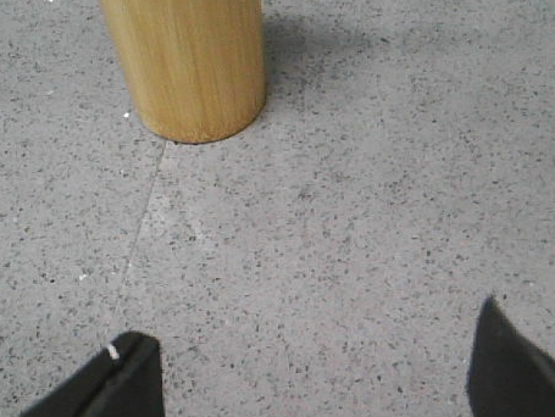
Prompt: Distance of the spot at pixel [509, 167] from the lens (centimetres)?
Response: 33 centimetres.

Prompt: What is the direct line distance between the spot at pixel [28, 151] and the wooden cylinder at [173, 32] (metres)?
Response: 0.13 metres.

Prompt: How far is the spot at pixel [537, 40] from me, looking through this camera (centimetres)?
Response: 39 centimetres.

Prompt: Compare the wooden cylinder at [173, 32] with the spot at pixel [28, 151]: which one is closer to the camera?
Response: The wooden cylinder at [173, 32].

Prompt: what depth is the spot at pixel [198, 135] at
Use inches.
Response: 13 inches.

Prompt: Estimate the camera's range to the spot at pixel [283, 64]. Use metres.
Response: 0.38 metres.

